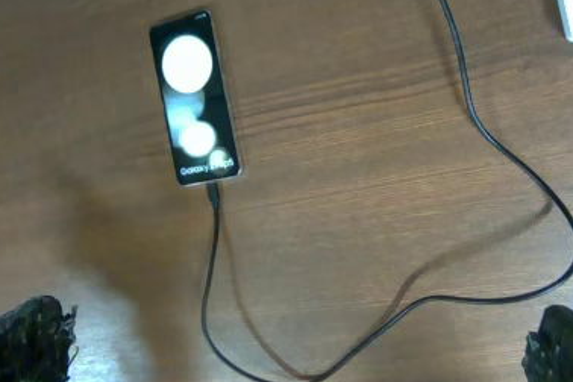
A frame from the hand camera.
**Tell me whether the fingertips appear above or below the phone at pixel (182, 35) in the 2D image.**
Below.

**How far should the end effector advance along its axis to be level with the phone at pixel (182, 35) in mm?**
419 mm.

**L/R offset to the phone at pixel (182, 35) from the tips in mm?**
Left: 125 mm.

